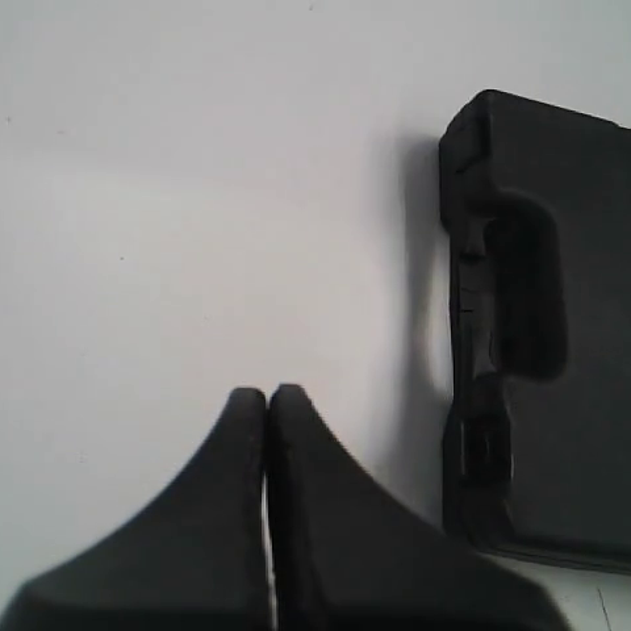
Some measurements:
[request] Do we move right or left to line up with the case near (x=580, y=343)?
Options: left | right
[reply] right
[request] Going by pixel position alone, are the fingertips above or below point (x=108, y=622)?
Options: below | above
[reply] above
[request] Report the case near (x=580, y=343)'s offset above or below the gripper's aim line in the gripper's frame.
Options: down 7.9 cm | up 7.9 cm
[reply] down 7.9 cm
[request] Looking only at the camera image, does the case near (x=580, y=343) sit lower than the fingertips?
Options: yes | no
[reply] no
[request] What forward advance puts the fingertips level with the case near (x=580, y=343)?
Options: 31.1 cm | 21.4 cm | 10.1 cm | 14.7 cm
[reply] 21.4 cm
